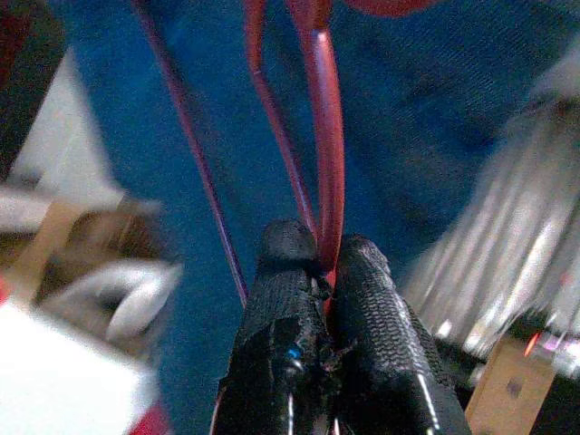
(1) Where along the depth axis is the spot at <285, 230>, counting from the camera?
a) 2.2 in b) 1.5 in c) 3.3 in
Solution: c)
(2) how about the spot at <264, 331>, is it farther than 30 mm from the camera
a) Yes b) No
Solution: a)
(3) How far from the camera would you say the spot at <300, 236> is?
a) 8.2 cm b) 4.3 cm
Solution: a)
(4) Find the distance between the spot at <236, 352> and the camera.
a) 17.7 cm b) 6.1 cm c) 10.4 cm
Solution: b)
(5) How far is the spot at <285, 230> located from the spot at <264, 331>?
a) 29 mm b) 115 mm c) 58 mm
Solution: a)
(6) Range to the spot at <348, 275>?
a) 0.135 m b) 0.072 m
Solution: b)
